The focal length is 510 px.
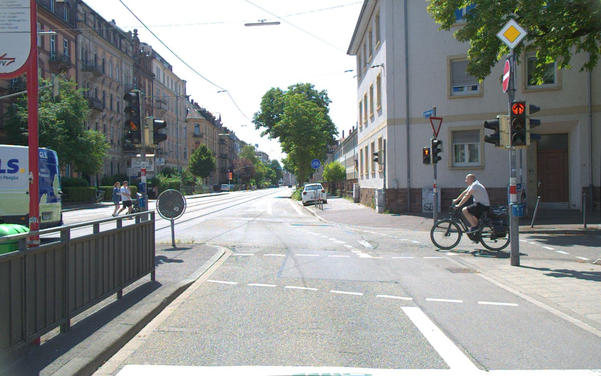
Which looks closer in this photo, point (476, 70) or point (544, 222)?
point (476, 70)

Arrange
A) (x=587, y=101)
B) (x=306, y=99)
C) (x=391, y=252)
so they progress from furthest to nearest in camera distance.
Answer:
(x=306, y=99) → (x=587, y=101) → (x=391, y=252)

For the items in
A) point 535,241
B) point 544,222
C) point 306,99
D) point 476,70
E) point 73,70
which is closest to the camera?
point 535,241

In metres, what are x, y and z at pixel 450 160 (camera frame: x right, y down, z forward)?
(6.45, -1.04, 22.42)

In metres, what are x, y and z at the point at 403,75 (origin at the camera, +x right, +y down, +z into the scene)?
(4.45, -4.78, 23.09)

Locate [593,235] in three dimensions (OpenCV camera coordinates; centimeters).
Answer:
(845, 141, 1484)

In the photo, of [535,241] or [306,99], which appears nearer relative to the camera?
[535,241]

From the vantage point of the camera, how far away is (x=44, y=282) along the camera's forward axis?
4352 millimetres

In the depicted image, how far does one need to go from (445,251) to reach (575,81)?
1254 cm

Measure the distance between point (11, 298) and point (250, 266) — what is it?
5.97 meters

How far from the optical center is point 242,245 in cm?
1234

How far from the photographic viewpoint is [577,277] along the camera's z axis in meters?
8.39

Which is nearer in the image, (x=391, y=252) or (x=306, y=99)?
(x=391, y=252)

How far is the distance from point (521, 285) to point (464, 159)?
15.1 metres

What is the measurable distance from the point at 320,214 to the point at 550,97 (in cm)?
1197

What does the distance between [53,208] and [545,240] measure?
1310 centimetres

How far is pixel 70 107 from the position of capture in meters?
37.2

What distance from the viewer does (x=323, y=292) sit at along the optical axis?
7.28 metres

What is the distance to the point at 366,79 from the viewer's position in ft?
100.0

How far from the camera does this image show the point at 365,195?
1227 inches

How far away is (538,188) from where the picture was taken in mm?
21605

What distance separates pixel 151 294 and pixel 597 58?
16416mm

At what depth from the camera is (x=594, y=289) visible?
737cm
